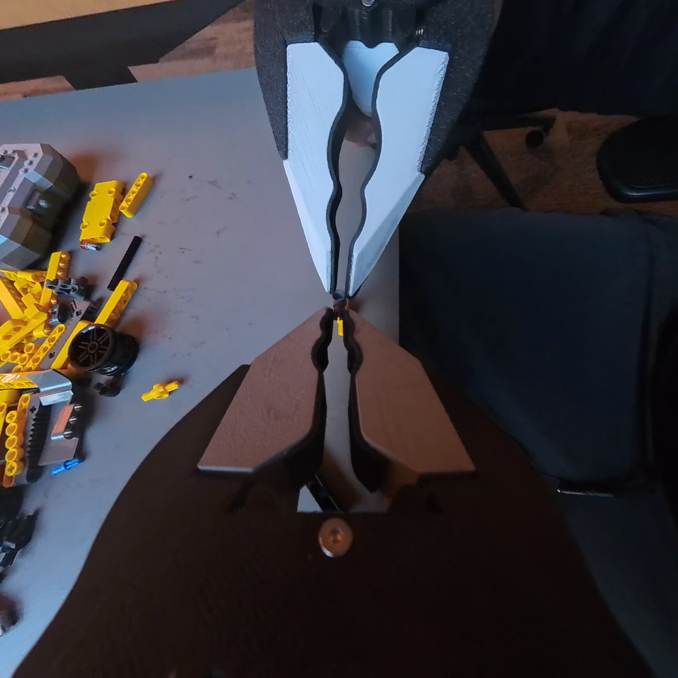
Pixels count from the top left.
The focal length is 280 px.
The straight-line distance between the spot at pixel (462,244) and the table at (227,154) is 23.5 cm.
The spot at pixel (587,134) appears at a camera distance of 97.4 cm.
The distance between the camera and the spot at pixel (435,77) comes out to 11.0 cm.
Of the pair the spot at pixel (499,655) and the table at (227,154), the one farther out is the table at (227,154).
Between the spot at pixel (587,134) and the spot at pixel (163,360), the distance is 143.6 cm.
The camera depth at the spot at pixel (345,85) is 11.6 cm.
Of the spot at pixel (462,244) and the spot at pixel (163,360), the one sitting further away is the spot at pixel (462,244).
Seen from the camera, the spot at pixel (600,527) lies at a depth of 21.0 cm.
